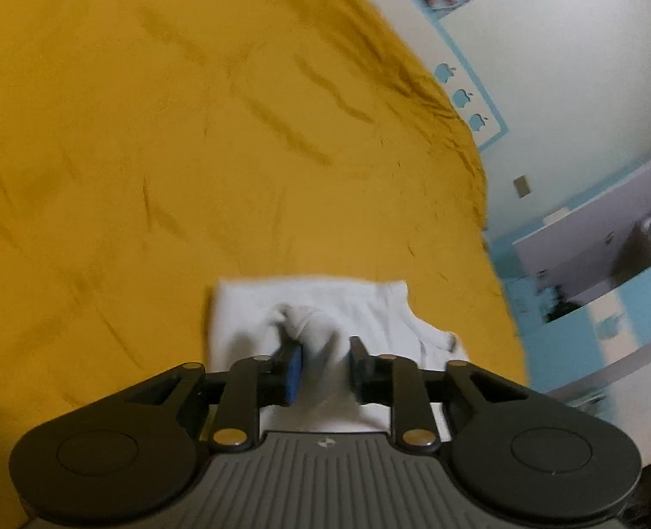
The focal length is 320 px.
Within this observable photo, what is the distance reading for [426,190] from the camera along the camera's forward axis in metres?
0.83

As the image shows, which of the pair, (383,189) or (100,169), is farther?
(383,189)

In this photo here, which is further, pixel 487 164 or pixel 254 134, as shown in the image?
pixel 487 164

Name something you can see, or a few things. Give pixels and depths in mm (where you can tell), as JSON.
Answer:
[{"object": "pale blue border strip", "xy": [477, 82], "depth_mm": 1425}, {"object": "white wall", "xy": [561, 66], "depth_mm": 1213}, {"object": "small white garment", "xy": [323, 308]}, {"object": "mustard-yellow bedsheet", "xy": [195, 151], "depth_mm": 245}]

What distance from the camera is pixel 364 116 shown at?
2.474ft

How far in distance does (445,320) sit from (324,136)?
0.35 metres

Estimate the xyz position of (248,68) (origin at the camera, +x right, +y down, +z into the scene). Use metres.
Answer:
(-0.112, -0.290, 0.404)

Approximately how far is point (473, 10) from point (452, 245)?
1430 mm

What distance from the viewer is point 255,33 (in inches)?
19.67

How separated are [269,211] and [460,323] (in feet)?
1.41

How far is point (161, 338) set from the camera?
0.508ft

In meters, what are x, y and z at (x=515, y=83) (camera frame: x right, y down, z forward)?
(1.073, -1.028, 1.379)

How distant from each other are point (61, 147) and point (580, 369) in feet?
6.50

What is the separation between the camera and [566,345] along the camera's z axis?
1.37 metres

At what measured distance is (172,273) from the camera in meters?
0.18

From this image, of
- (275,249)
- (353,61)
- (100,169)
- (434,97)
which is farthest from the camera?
(434,97)

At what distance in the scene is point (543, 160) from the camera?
1.64 meters

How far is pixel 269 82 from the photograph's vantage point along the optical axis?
0.43 metres
